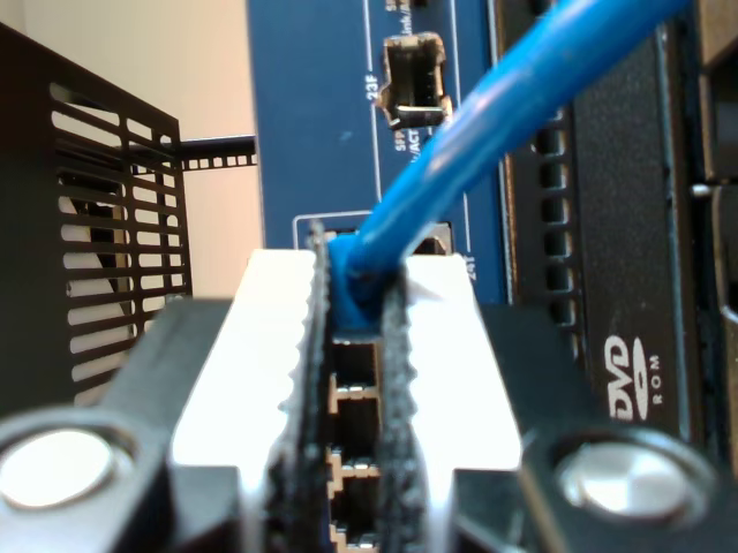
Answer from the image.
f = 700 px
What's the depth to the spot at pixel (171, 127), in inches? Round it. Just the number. 23
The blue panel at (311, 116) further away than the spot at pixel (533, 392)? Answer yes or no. Yes
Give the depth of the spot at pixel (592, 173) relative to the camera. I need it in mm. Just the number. 122
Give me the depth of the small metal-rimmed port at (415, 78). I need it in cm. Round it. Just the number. 13
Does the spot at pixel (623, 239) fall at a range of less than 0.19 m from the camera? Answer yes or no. Yes
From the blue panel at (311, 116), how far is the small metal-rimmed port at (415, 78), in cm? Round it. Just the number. 2
